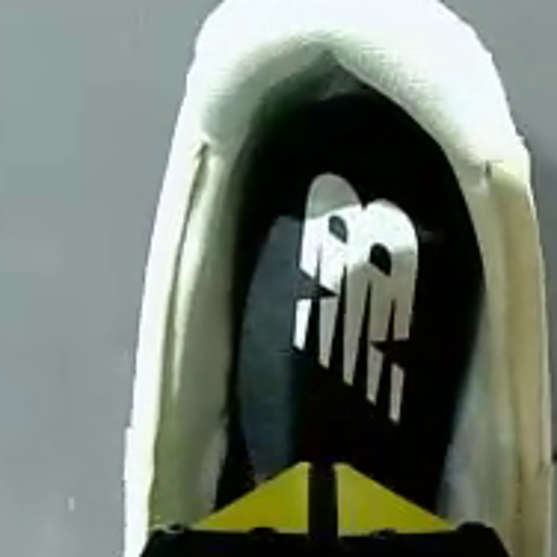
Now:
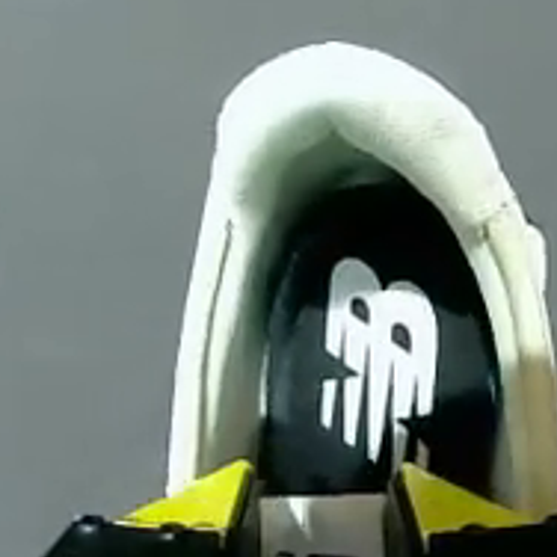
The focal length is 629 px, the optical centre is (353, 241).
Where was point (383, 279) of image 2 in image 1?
[363, 197]
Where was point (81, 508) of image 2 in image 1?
[47, 416]
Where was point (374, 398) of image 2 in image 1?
[350, 320]
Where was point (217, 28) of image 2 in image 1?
out of view
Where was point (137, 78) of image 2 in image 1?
out of view
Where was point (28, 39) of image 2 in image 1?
out of view
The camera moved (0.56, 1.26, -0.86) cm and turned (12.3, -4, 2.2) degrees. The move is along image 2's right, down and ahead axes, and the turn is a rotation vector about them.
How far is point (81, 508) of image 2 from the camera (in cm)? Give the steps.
In image 1: (47, 416)
Lens distortion: too large to triangulate
Depth by eye ≈ 20.2 cm
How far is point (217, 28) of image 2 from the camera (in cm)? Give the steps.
In image 1: out of view, so can't triangulate
Depth by eye ≈ 24.1 cm
